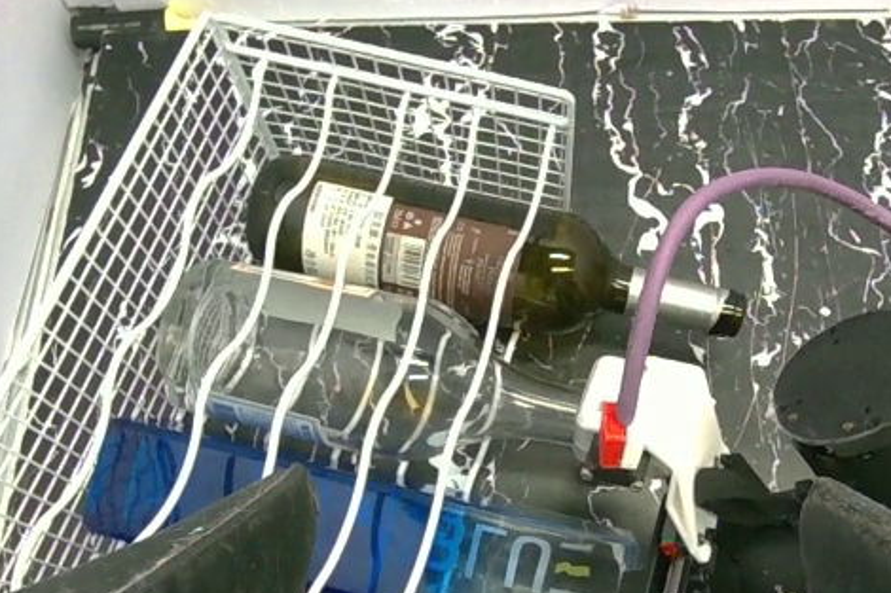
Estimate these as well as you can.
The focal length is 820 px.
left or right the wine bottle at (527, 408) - left
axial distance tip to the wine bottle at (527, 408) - 19.0 centimetres
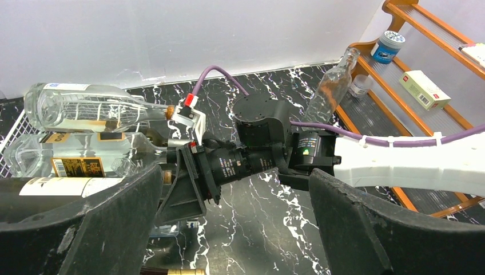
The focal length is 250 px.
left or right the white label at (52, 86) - left
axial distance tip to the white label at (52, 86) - 26.3 centimetres
